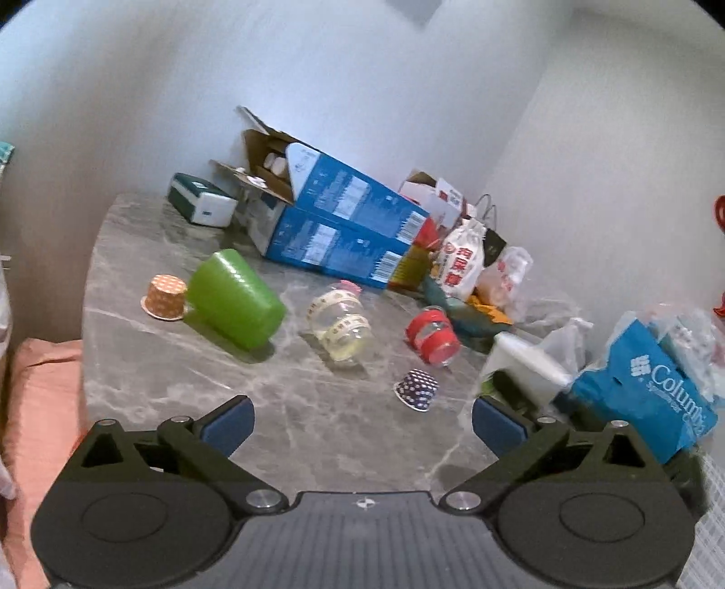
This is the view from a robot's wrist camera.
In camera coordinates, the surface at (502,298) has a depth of 0.726 meters.
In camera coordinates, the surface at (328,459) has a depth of 0.244 meters.
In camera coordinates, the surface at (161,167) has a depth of 0.555 meters.
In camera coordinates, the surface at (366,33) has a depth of 0.599 meters.
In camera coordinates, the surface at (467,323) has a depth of 0.702 meters.
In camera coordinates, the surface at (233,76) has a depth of 0.522 meters.
